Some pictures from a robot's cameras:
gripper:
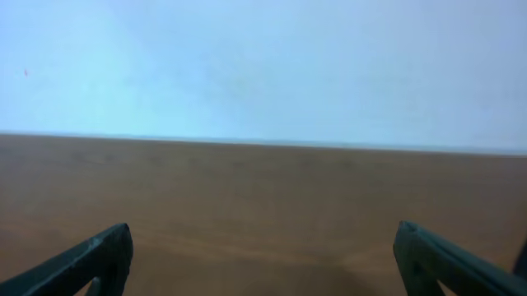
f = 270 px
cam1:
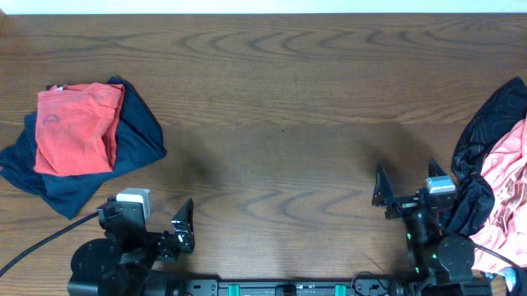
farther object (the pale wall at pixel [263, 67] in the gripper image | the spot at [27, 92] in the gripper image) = The spot at [27, 92] in the gripper image.
